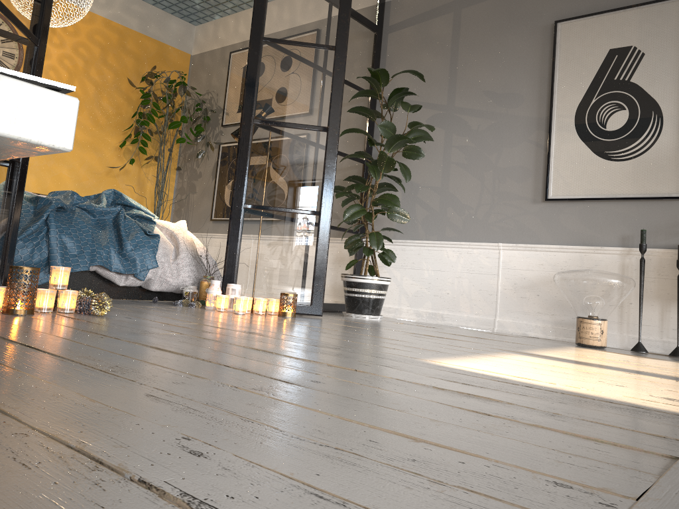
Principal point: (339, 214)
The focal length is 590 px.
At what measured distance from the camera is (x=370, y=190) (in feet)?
14.1

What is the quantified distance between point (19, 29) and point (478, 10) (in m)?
3.15

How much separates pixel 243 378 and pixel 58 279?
57.2 inches

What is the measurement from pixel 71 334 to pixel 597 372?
1.83 m

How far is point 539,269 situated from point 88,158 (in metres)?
4.30

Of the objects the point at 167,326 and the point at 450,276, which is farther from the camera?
the point at 450,276

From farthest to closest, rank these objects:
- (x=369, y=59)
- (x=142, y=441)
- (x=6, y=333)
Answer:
(x=369, y=59), (x=6, y=333), (x=142, y=441)

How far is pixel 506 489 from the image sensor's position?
765 millimetres

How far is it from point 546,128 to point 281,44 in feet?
6.08

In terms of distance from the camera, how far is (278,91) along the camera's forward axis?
12.5 ft

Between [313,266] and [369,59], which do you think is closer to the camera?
[313,266]

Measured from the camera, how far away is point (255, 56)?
382 cm

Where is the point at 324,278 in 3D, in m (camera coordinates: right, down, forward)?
(-0.09, 0.40, 3.72)

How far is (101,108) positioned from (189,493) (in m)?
5.80

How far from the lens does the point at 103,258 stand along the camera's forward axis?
3412mm

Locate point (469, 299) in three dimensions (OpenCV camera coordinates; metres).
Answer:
(0.91, 0.59, 4.11)

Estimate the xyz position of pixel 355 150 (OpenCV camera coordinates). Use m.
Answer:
(0.13, -0.51, 4.69)

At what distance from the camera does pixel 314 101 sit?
3.84 metres

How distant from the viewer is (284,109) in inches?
150

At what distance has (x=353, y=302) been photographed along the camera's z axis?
4013mm

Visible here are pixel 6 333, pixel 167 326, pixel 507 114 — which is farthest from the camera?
pixel 507 114

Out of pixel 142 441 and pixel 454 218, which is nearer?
pixel 142 441

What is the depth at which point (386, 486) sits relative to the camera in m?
0.74
